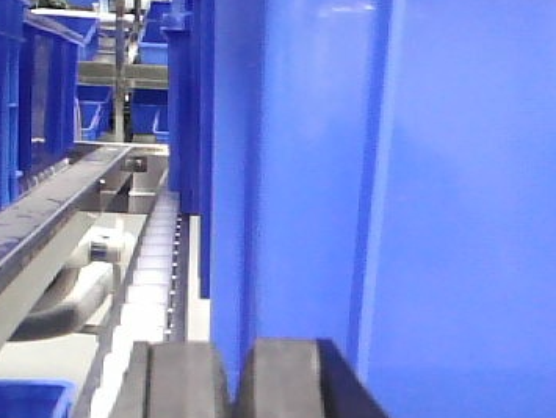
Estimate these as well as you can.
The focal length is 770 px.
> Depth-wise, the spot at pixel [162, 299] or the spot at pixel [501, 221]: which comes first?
The spot at pixel [501, 221]
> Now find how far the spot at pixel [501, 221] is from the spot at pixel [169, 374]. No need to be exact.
Approximately 0.12 metres
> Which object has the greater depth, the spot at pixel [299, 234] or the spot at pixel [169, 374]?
The spot at pixel [299, 234]
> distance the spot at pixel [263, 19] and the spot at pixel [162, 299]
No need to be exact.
Approximately 0.24 metres
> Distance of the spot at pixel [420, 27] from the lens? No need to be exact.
Approximately 0.18 metres
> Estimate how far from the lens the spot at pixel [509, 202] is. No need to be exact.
Approximately 0.20 metres
